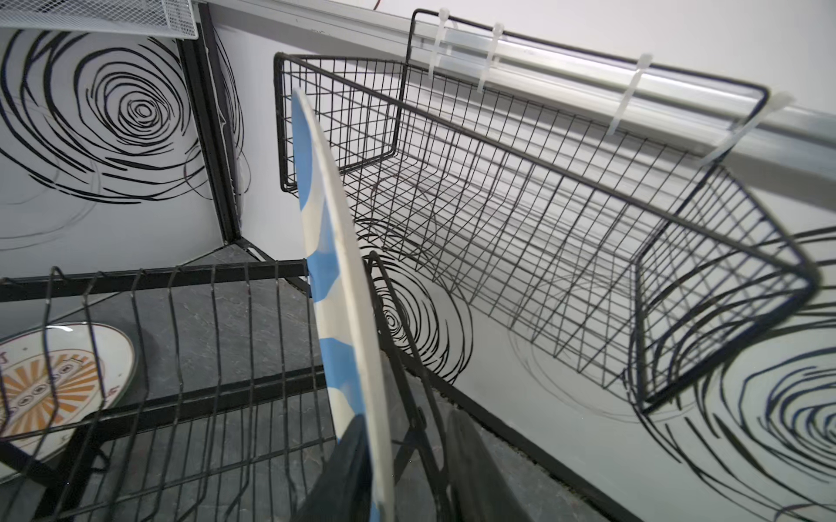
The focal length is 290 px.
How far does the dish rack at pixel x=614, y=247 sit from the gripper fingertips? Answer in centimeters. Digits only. 27.2
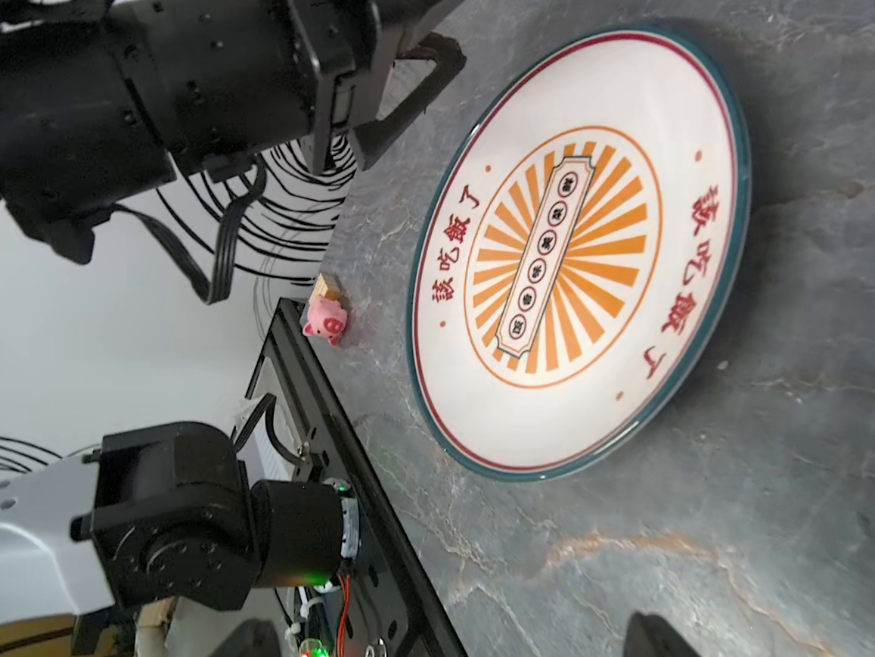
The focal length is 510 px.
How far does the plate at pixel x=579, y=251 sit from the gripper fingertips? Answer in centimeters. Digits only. 18.2
